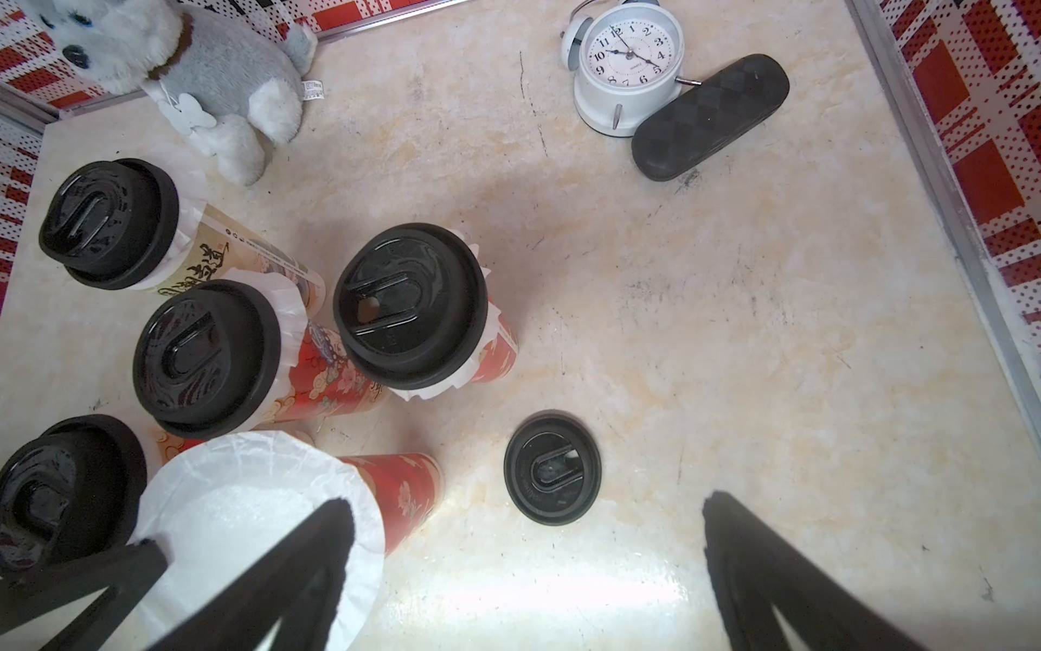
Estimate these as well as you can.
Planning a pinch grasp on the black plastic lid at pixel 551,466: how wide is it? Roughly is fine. My estimate is 87 mm.
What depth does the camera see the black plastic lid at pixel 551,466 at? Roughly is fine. Looks like 326 mm.
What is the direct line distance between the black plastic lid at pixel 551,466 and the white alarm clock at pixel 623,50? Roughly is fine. The distance is about 393 mm.
